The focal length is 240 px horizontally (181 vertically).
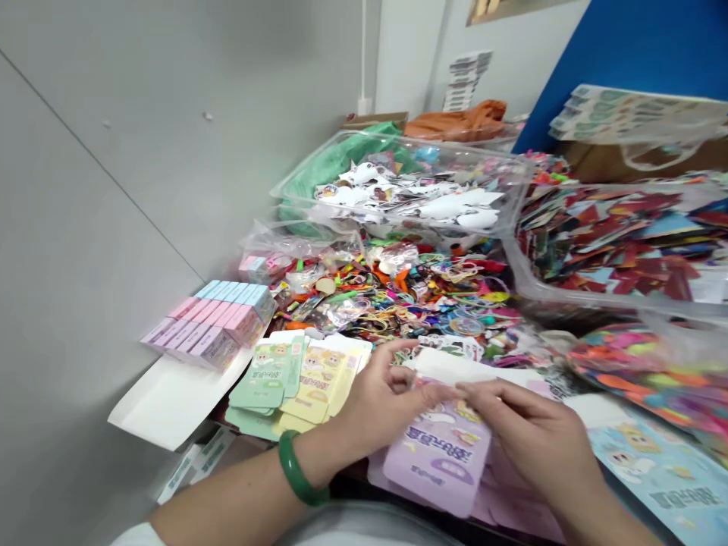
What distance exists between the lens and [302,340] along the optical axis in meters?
0.373

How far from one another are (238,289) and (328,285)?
17.8 centimetres

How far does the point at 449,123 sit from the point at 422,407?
1731mm

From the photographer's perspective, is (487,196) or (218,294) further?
(487,196)

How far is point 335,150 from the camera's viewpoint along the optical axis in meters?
0.612

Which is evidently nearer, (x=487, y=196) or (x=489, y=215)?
(x=489, y=215)

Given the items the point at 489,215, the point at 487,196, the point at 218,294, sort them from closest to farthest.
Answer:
the point at 218,294 → the point at 489,215 → the point at 487,196

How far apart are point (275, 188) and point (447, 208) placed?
356 mm

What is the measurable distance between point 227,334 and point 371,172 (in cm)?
59.2

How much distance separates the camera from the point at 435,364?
259 mm

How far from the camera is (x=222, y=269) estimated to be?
0.491 metres

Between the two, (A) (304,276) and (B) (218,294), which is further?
(A) (304,276)

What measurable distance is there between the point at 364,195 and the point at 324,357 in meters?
0.487

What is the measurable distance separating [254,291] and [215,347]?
14.7 centimetres

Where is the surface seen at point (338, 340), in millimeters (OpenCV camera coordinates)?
(-43, 143, 376)

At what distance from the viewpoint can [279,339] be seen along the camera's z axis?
37.5cm

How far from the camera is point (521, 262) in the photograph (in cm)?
43.4

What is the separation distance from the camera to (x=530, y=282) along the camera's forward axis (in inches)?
16.05

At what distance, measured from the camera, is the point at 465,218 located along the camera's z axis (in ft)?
1.663

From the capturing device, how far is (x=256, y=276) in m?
0.489

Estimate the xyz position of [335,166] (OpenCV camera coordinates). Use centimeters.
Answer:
(-8.1, -36.5, 63.4)

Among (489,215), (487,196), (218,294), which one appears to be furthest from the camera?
(487,196)

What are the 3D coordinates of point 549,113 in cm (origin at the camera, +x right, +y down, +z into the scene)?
(57.9, -70.0, 101.7)
